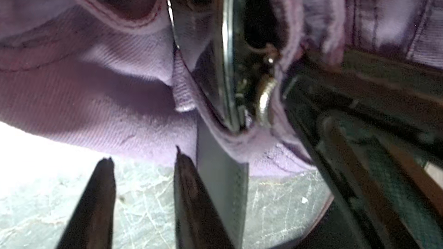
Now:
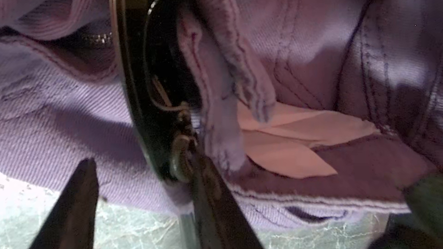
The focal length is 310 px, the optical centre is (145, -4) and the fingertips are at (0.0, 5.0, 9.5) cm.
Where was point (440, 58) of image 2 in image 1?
[421, 18]
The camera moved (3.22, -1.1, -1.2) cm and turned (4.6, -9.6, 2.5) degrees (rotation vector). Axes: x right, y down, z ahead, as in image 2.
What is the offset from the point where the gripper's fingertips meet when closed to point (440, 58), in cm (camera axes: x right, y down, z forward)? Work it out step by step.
Same point in image 1: (421, 18)
Lens distortion: small
Corrected for the turn = (421, 18) rotated by (-4.6, 9.6, -2.5) degrees = (536, 34)
Parallax in x = 536 − 440 = 96 px
Pixels from centre = 536 − 145 = 391 px
Depth = (focal length × move right − pixels from centre × move ahead) ÷ parallax = (310 × 3.22 − 391 × (-1.2)) ÷ 96 = (998.2 − (-469.2)) ÷ 96 = 1467.4 ÷ 96 = 15.3 cm
Right of the camera ≈ 14.7 cm
Down from the camera ≈ 2.8 cm
Offset = (right, down, depth) − fingertips = (14.7, 2.8, 15.3) − (0.0, 5.0, 9.5) = (14.7, -2.2, 5.8) cm
Is that point where the fingertips would close? no
